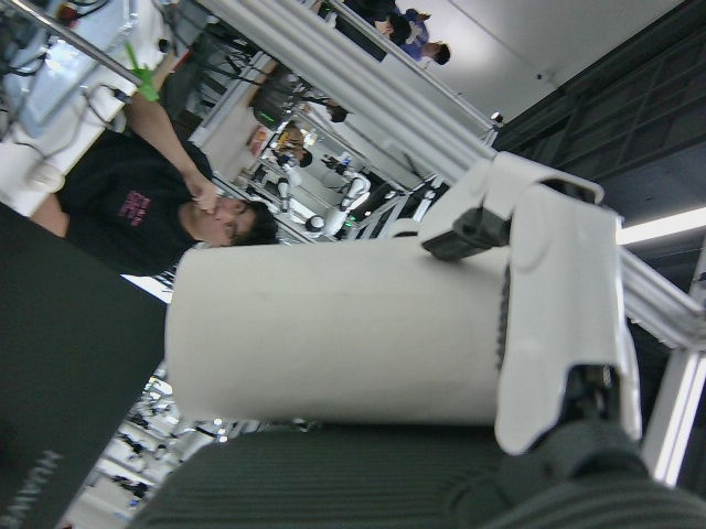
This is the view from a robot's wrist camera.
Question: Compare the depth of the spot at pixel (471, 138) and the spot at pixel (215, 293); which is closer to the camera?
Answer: The spot at pixel (215, 293).

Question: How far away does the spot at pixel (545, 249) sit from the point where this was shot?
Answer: 0.100m.

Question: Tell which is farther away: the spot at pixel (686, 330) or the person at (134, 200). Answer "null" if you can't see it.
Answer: The person at (134, 200).

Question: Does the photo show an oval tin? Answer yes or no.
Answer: No.

